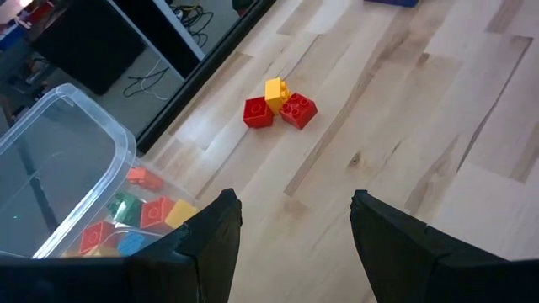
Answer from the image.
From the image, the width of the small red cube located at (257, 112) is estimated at 3.6 cm.
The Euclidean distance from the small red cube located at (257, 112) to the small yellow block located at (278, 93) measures 3.5 cm.
